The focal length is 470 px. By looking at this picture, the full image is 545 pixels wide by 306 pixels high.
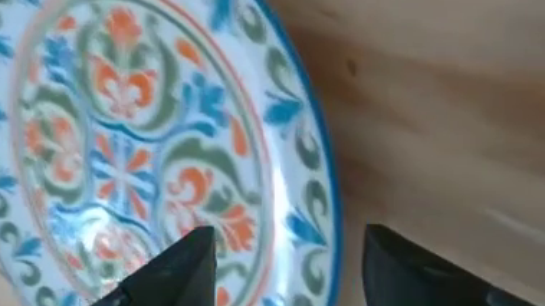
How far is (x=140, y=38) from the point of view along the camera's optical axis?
16.7 cm

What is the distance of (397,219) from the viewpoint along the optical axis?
0.139 meters

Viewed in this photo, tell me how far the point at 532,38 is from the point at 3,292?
31.9 cm

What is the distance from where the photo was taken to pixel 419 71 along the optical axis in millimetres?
128

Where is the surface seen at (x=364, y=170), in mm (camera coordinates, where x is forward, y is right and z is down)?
(141, 27, 5)

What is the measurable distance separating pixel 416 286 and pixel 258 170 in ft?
0.248

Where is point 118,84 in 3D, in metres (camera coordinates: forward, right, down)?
(0.179, -0.060, -0.027)

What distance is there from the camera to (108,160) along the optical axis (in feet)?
0.635

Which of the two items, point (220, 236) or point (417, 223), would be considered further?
point (220, 236)

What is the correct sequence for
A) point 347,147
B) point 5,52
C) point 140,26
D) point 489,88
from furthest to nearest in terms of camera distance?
point 5,52
point 140,26
point 347,147
point 489,88

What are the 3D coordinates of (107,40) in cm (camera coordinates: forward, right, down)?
(17.7, -6.4, -4.3)

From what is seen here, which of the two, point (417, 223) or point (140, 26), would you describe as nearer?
point (417, 223)

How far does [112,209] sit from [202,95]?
7.6 centimetres

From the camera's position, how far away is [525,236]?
0.123 m

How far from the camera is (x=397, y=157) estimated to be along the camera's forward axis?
13.6cm

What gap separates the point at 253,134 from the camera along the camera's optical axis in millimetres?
147

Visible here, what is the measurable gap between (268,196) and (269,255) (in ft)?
0.068

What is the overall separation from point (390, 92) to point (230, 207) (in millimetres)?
66

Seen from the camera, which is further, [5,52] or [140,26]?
[5,52]

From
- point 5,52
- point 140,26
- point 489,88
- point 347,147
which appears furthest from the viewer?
point 5,52

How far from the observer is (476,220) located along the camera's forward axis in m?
0.128

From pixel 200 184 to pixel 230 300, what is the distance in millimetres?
45

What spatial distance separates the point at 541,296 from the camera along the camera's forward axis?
12.4cm
